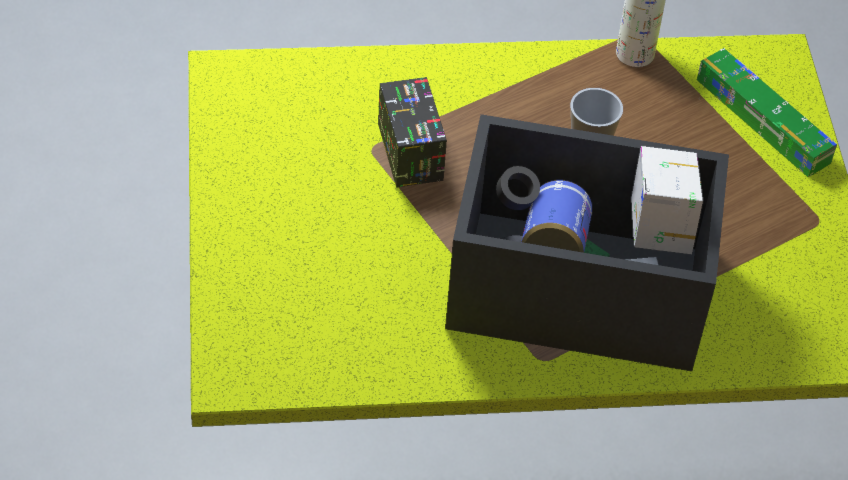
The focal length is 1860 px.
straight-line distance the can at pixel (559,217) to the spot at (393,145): 0.29 metres.
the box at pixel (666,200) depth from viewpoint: 2.11 metres.
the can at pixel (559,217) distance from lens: 2.16 metres.
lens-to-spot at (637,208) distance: 2.17 metres.
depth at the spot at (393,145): 2.35 metres.
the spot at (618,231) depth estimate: 2.34 metres.
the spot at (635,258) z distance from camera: 2.32 metres.
